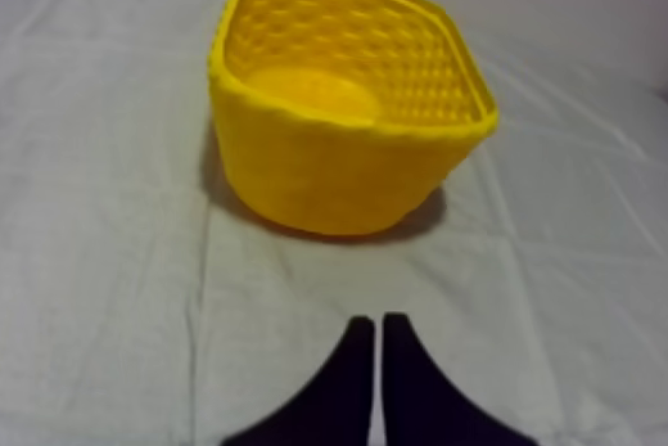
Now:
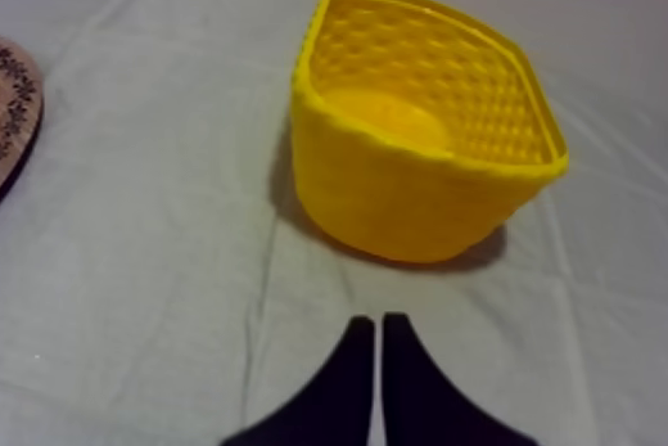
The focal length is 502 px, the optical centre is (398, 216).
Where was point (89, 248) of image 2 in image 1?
[28, 257]
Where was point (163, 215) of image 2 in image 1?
[98, 215]
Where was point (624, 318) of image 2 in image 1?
[575, 272]
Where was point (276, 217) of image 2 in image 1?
[209, 205]
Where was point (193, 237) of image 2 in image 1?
[128, 233]
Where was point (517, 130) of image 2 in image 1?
[446, 92]
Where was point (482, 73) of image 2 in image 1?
[408, 39]
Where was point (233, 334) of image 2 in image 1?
[175, 327]
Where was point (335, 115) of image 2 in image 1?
[251, 94]
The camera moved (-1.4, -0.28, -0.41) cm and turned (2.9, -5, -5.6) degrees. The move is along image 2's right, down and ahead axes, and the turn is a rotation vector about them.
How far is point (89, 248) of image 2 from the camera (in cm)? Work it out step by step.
Same point in image 1: (28, 257)
Lens distortion: too large to triangulate
Depth ~ 25.4 cm
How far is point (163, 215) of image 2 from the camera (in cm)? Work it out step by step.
Same point in image 1: (98, 215)
Lens distortion: too large to triangulate
Depth ~ 28.8 cm
